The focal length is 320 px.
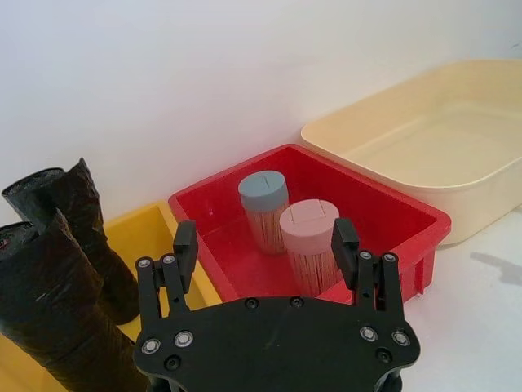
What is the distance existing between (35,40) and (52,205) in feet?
0.539

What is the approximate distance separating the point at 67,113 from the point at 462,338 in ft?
1.334

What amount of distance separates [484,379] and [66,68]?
0.432 metres

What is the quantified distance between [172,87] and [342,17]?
0.244 metres

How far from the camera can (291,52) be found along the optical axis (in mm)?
407

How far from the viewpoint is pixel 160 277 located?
0.474 ft

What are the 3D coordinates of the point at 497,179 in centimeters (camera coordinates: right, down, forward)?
(20.4, -1.8, 27.6)

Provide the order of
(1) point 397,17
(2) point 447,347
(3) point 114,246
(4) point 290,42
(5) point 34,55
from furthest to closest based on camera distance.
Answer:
(1) point 397,17 → (4) point 290,42 → (3) point 114,246 → (5) point 34,55 → (2) point 447,347

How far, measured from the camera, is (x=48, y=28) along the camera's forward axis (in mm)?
295

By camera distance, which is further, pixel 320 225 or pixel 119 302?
pixel 119 302

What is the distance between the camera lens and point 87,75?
1.055 feet

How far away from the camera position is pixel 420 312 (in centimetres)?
26.2

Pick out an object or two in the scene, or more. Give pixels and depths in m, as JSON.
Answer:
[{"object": "garbage bag", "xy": [53, 319], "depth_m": 0.186}]

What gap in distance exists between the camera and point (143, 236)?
15.10 inches

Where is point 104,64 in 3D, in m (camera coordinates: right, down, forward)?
(-0.159, -0.138, 0.324)

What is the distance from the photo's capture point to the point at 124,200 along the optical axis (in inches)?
15.13

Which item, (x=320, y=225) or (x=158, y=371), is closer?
(x=158, y=371)

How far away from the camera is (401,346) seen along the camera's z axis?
0.097m
